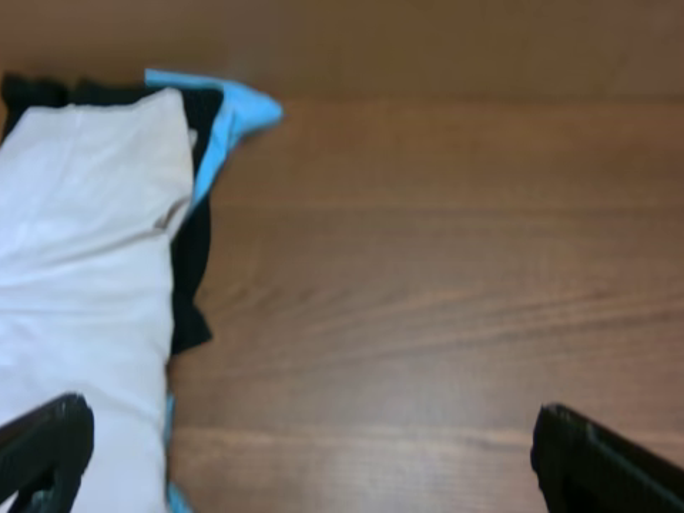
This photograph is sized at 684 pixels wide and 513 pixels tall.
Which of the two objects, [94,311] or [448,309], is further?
[448,309]

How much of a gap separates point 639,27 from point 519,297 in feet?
1.01

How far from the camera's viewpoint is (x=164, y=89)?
50.1cm

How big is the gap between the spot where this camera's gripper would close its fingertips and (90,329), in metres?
0.29

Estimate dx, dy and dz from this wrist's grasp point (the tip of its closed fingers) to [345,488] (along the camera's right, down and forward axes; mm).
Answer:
(8, 136, 243)

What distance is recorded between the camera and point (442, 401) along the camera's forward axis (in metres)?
0.37

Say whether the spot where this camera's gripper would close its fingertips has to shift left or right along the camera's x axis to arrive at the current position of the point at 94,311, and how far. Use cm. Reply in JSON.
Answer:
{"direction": "left", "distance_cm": 17.9}

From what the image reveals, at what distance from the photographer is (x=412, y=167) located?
497mm

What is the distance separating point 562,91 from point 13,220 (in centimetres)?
59.2

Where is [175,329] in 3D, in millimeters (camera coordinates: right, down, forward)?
(-134, 59, 367)

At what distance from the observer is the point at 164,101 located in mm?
458

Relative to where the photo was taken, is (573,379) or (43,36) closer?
(573,379)

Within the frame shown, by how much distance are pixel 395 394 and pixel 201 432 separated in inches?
6.12

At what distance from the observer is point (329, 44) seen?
487 millimetres

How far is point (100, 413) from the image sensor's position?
0.30 meters

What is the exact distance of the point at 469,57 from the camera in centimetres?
50.6

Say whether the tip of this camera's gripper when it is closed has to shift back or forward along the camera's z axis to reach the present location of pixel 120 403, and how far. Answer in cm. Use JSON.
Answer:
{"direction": "forward", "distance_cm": 21.2}

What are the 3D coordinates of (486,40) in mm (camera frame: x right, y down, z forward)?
(150, -225, 488)

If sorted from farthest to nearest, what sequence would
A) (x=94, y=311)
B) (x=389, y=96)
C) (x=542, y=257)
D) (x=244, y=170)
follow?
1. (x=389, y=96)
2. (x=244, y=170)
3. (x=542, y=257)
4. (x=94, y=311)

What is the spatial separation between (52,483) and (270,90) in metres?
0.52

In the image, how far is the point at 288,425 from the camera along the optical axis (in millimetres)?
358

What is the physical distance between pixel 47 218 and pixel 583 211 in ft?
1.66

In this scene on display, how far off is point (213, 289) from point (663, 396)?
1.269 ft

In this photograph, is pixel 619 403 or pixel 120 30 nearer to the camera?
pixel 619 403

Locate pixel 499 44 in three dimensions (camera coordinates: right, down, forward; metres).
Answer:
(0.164, -0.222, 0.492)

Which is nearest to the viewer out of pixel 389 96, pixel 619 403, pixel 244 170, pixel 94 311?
pixel 94 311

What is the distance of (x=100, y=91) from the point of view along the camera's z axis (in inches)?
19.68
